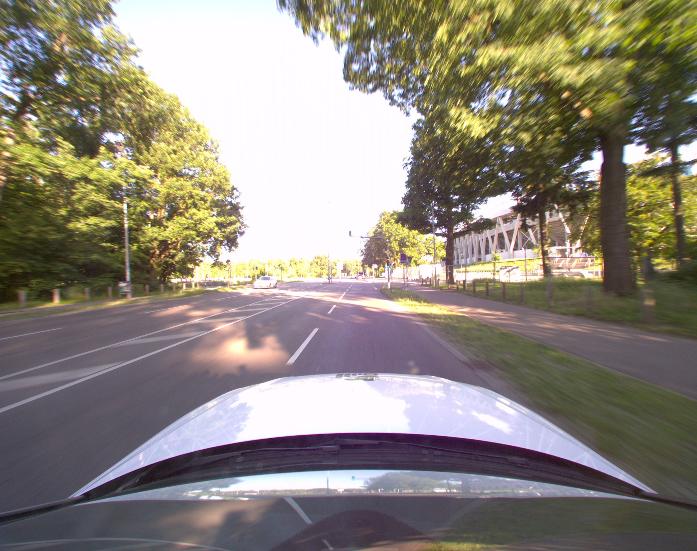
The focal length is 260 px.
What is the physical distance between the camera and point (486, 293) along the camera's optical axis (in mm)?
14889

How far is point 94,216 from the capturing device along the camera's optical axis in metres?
20.4

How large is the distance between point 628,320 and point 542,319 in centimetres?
185

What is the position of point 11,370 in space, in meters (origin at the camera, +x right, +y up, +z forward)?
(-5.61, -1.56, 4.28)

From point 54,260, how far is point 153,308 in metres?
10.5

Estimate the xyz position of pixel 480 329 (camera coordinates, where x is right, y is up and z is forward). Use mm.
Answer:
(3322, -1430, 6833)

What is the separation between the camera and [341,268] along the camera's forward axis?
2978 inches

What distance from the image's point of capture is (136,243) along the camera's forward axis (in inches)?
931

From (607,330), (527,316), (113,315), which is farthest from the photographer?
(113,315)

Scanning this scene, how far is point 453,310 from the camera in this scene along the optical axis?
1023cm

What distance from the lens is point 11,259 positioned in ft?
45.3

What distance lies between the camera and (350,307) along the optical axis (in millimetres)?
12368

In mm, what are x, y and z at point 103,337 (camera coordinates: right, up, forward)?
(-6243, -1569, 6517)

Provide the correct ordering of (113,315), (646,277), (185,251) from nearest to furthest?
(113,315) < (646,277) < (185,251)

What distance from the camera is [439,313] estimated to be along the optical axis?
382 inches

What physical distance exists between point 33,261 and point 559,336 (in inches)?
952

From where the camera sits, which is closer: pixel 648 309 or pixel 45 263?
pixel 648 309

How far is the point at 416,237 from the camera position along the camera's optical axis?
72.1m

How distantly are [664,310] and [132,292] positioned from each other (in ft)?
93.9

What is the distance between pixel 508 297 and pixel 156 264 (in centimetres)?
3007

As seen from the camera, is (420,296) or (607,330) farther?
(420,296)

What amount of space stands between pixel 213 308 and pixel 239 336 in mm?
6608

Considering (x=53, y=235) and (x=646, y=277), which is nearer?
(x=646, y=277)
